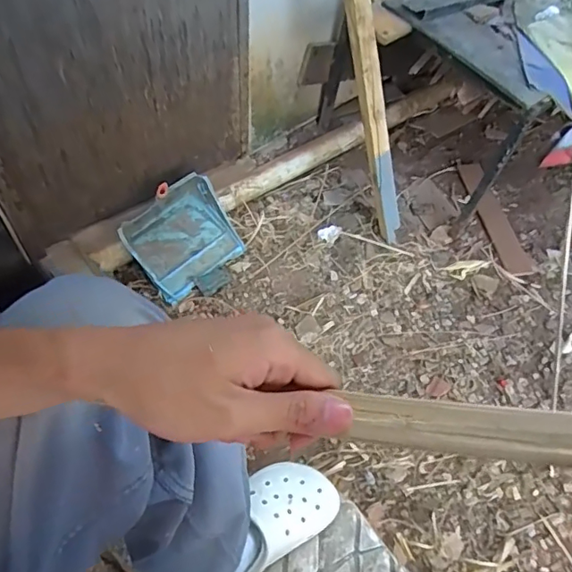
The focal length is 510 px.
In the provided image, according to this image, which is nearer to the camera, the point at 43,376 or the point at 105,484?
the point at 43,376

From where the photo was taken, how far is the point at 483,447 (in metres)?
0.232

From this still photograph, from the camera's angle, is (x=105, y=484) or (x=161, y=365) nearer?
(x=161, y=365)

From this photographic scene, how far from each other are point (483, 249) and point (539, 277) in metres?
0.183

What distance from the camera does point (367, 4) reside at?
4.097 feet

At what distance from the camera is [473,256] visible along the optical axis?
1578mm

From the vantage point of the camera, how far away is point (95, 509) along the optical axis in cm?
35.7

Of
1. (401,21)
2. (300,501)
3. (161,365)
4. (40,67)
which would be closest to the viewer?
(161,365)

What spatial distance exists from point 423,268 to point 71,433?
1.332m

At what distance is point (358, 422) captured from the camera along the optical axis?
24.8cm

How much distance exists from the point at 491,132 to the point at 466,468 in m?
1.262

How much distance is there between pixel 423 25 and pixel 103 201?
936 millimetres

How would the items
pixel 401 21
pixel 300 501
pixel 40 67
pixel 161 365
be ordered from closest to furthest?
pixel 161 365
pixel 300 501
pixel 40 67
pixel 401 21

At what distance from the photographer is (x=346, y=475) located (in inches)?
45.73

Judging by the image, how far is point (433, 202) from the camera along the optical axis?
5.572 feet

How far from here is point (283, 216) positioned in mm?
1594

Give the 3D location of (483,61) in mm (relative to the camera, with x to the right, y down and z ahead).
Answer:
(501, -571, 1298)

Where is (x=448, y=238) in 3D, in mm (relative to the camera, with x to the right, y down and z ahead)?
(509, -150, 1602)

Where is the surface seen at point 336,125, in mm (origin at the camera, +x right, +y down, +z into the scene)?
(180, -571, 1819)

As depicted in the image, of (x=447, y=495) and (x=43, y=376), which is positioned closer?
(x=43, y=376)

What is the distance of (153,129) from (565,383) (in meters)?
1.265

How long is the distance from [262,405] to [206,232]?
129.2cm

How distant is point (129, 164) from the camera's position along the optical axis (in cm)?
130.8
